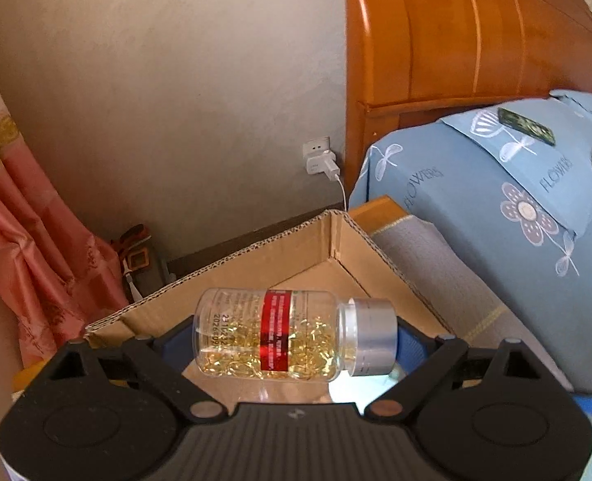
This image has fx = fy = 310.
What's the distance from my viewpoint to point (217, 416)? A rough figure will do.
56 millimetres.
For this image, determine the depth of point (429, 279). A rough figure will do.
299 millimetres.
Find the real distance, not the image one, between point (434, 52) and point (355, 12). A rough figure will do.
213 millimetres.
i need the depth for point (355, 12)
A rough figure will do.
494 millimetres.
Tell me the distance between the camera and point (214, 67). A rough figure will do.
601 millimetres.
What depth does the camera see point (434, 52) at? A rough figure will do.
561 millimetres.
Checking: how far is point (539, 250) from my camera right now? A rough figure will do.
431 millimetres.
